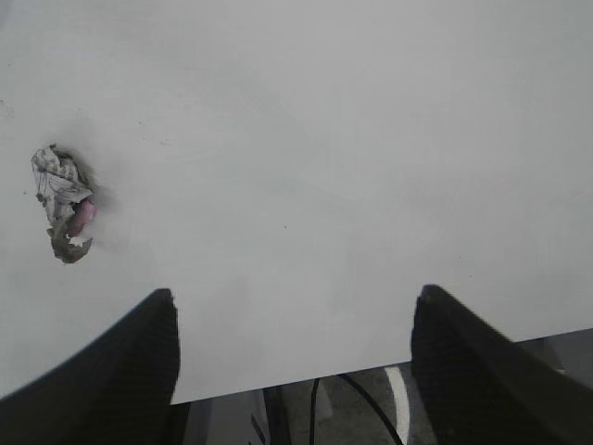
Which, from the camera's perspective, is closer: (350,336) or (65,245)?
(65,245)

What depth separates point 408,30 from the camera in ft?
0.944

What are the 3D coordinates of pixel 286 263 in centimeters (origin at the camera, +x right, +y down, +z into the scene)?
(-0.8, 4.0, 30.9)

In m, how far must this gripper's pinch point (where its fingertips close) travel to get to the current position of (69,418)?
0.064

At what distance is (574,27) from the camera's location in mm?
297

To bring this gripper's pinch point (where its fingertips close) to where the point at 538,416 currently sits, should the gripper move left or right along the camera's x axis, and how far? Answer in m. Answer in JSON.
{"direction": "right", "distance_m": 0.035}

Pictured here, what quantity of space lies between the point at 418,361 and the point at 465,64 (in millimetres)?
236

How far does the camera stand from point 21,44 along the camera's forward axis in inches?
10.55

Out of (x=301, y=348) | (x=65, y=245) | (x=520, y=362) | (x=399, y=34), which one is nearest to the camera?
(x=520, y=362)

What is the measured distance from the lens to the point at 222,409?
0.756 m

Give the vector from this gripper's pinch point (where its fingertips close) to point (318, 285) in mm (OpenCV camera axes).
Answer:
(15, 30, 193)

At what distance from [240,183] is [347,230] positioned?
3.12 inches

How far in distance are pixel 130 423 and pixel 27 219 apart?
0.245m

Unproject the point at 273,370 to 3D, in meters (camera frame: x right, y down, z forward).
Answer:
(-0.017, 0.117, 0.324)

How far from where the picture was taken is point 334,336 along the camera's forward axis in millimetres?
323

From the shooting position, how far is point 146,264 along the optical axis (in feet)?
0.984

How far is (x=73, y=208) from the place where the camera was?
26.7 cm

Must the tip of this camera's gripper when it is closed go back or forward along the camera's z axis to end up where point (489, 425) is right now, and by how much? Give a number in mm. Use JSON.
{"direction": "back", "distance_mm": 43}

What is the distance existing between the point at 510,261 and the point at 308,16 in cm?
21.8

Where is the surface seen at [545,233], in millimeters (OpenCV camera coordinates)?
(174, 20, 323)

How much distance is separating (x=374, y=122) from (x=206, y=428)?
594 millimetres

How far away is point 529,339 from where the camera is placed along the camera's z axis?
1.124 ft

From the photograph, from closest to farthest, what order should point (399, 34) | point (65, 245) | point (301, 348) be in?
1. point (65, 245)
2. point (399, 34)
3. point (301, 348)

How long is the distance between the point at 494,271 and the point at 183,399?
0.777 ft

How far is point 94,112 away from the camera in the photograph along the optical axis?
279 mm

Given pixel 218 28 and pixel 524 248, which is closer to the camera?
pixel 218 28
